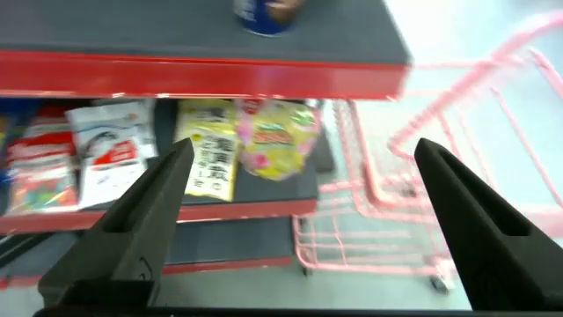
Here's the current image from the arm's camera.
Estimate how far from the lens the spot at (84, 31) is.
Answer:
27.0 cm.
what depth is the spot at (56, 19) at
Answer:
27.4 cm.
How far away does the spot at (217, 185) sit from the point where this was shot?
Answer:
64.4 cm.
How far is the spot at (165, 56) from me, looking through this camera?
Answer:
27.1 cm.
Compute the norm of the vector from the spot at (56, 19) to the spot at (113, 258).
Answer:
31.1 cm.
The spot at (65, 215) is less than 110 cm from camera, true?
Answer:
Yep.
